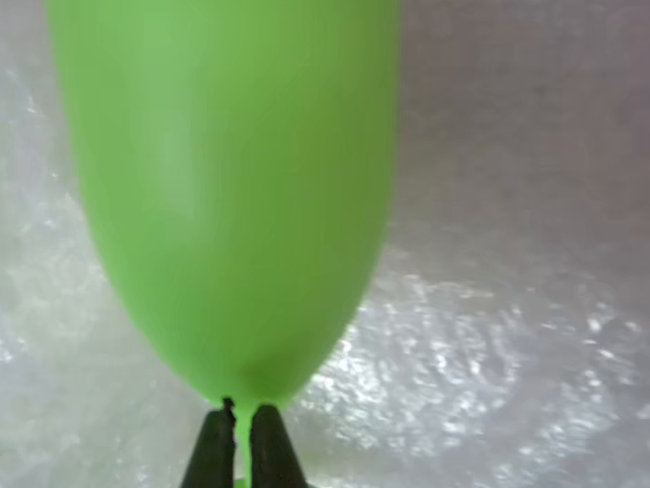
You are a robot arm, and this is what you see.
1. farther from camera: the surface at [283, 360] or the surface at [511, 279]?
the surface at [511, 279]
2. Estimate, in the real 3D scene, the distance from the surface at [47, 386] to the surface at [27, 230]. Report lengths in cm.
roughly 6.1 cm
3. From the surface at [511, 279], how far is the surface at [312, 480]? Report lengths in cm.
roughly 12.4 cm
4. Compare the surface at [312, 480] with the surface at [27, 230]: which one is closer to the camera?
the surface at [312, 480]
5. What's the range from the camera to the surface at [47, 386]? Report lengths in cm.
roughly 17.8 cm
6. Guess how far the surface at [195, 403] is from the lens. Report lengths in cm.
roughly 18.3 cm
